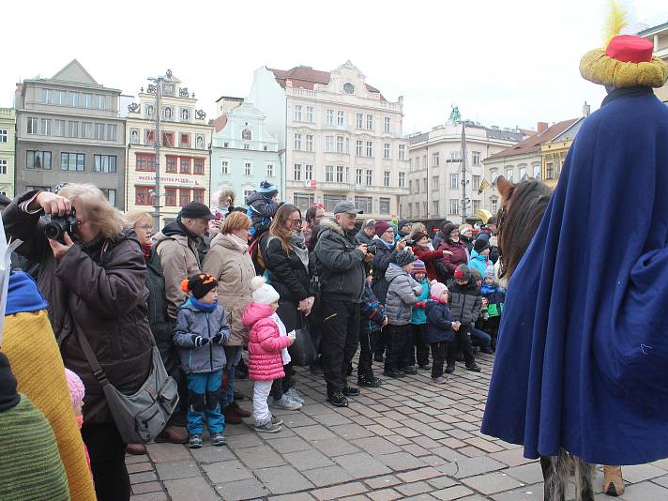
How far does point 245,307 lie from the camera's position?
577 centimetres

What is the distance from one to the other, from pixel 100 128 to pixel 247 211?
46638mm

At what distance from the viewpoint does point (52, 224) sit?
2.79 metres

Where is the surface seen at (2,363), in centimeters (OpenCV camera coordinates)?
(-85, 29, 143)

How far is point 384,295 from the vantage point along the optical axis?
8003mm

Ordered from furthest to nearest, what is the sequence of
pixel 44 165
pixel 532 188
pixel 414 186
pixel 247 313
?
pixel 414 186
pixel 44 165
pixel 247 313
pixel 532 188

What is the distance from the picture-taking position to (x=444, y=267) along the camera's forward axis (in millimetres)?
8752

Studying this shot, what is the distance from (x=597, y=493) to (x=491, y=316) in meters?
5.45

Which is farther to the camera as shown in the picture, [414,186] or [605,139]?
[414,186]

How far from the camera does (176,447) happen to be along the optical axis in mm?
4878

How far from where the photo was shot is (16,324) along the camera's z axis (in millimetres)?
1784

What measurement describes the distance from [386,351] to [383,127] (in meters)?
55.8

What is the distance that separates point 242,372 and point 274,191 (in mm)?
2502

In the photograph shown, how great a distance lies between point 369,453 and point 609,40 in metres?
3.51

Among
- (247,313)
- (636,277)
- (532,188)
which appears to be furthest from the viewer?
(247,313)

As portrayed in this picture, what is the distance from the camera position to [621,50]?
7.62 feet

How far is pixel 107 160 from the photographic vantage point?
49.0m

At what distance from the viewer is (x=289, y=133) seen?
5571 centimetres

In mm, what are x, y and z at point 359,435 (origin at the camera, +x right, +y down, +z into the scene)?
(234, 1688, 5126)

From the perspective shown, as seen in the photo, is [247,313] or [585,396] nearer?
[585,396]

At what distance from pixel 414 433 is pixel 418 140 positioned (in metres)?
76.1

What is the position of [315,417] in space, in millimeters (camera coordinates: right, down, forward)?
(-187, 1704, 5716)

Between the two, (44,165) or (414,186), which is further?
(414,186)
